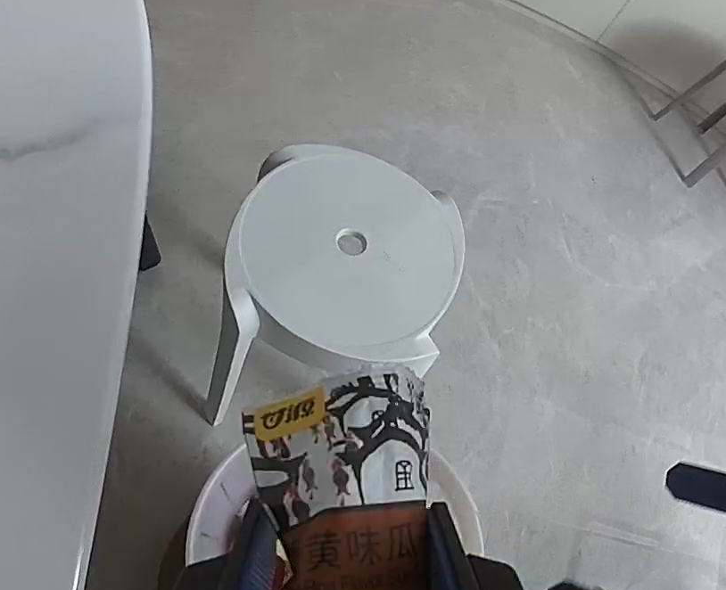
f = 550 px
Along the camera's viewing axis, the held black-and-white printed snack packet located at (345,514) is 4 in out.
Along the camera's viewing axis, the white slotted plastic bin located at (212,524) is 17 in out.
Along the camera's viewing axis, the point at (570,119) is 61 in out.
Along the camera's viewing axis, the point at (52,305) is 9 in out.
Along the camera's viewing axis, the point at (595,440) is 44 in out.
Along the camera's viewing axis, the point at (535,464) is 41 in out.
